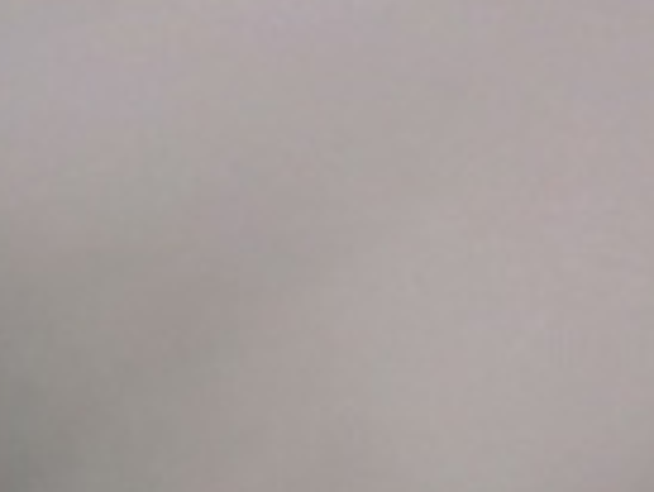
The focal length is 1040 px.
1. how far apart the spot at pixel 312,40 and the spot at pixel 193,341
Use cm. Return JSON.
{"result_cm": 7.8}
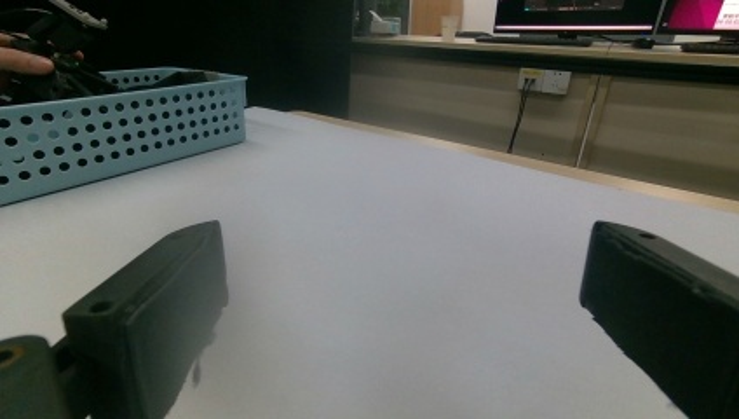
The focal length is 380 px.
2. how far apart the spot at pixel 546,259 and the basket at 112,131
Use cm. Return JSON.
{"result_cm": 41.7}
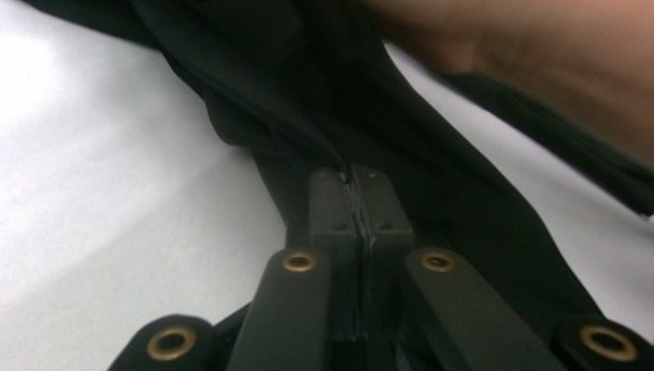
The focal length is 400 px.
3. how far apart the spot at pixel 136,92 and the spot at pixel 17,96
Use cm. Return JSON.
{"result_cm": 4.5}
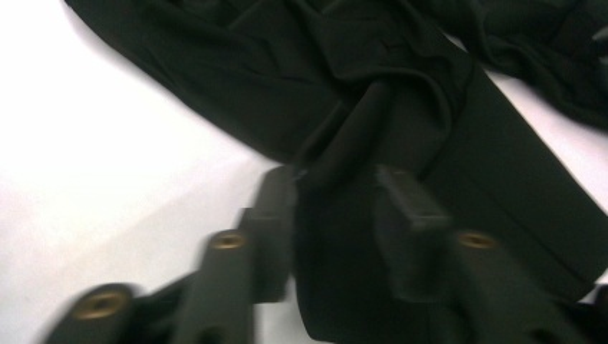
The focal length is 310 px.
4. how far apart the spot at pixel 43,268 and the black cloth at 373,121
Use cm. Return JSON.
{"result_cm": 16.8}
